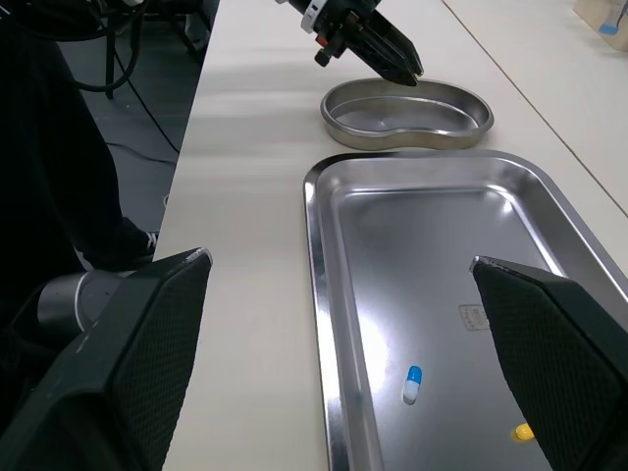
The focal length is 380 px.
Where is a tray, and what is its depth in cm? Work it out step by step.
Pixel: (371, 113)
Edge pixels: (322, 114), (492, 114)
Apparent span = 492 - 322 = 170 px
Physical span: about 17.7 cm
Depth = focal length * physical span / apparent span = 380 * 17.7 / 170 = 39.6 cm
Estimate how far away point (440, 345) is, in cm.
24.7
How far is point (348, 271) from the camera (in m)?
0.288
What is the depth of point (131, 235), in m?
1.083
